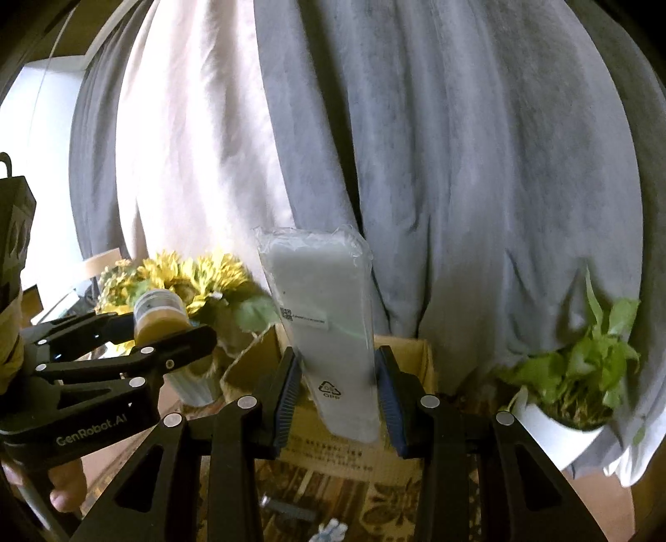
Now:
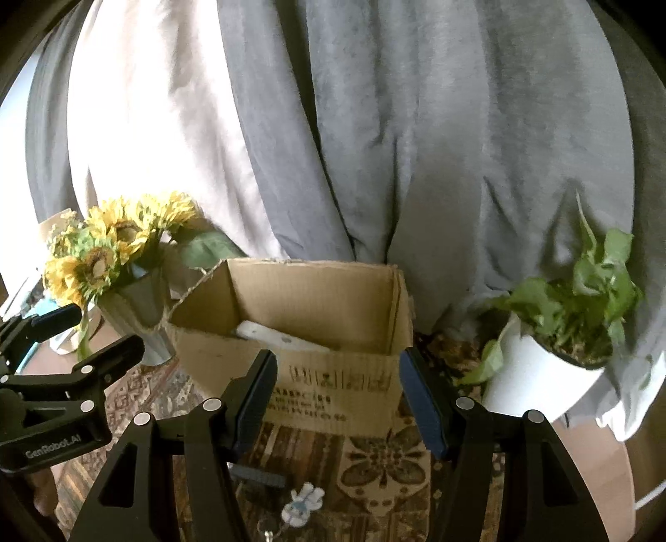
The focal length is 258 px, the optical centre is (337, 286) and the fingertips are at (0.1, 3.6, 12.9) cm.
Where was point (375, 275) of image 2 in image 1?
[406, 348]
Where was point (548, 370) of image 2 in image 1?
[550, 432]
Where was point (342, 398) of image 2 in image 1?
[372, 453]
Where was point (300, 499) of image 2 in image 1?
[326, 532]
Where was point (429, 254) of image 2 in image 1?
[456, 323]
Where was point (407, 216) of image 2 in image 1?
[438, 290]
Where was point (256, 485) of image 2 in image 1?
[287, 518]
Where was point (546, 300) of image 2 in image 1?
[547, 377]
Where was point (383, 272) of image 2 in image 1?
[414, 346]
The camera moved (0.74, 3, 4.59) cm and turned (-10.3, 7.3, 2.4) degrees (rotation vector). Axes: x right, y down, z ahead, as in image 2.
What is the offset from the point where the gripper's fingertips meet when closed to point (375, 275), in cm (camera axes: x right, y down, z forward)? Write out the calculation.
Same point in image 1: (406, 348)
Lens distortion: too large to triangulate
Depth by eye ≈ 29.8 cm
Right of the camera = (x - centre x) · depth / focal length = (375 - 337) · 29.8 / 258 = 4.4 cm
Down from the camera = (y - centre y) · depth / focal length = (275 - 286) · 29.8 / 258 = -1.3 cm
From the fingertips = (right, down, depth) - fingertips = (4.4, -1.3, 29.8) - (0.1, 3.6, 12.9) = (4.3, -4.9, 16.9) cm
If I closed now, would that point be between the fingertips? no
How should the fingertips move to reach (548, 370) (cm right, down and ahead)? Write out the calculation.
Same point in image 1: (550, 432)
Lens distortion: too large to triangulate
Depth by eye ≈ 15.8 cm
Right of the camera ≈ 18.5 cm
Down from the camera ≈ 7.3 cm
From the fingertips = (right, down, depth) - fingertips = (18.5, 7.3, 15.8) - (0.1, 3.6, 12.9) = (18.4, 3.7, 2.9) cm
If I closed now, would that point be between the fingertips? no
